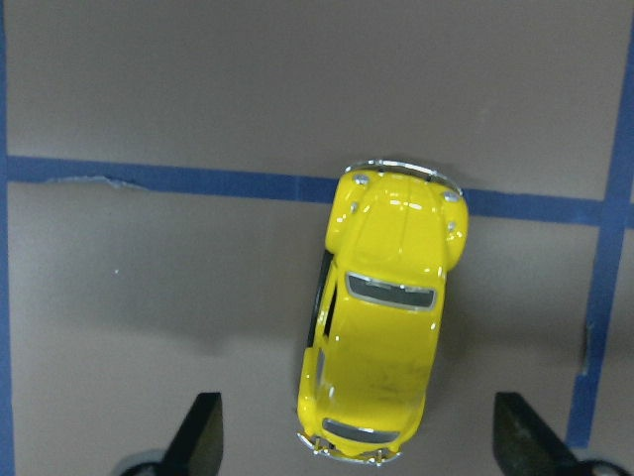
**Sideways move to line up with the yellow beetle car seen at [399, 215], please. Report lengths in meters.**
right: 0.015

